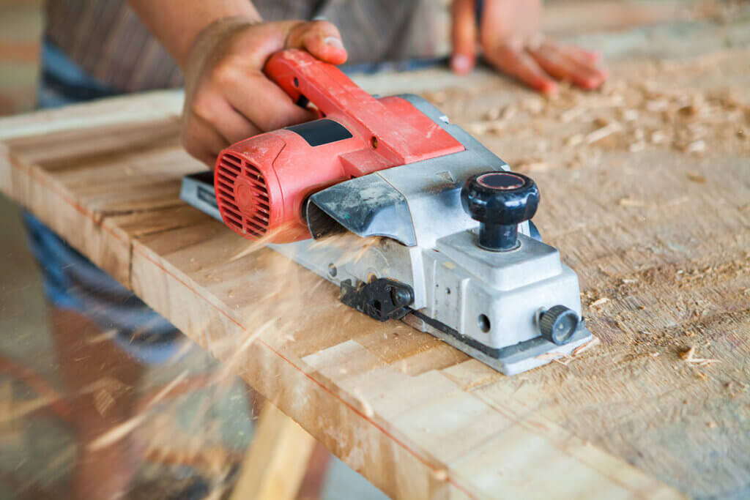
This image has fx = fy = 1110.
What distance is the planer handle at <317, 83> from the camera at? 30.2 inches
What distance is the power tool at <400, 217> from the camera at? 25.9 inches
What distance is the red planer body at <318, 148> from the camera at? 28.1 inches
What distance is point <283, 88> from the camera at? 31.9 inches
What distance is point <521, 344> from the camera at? 25.6 inches
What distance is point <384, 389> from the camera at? 24.9 inches
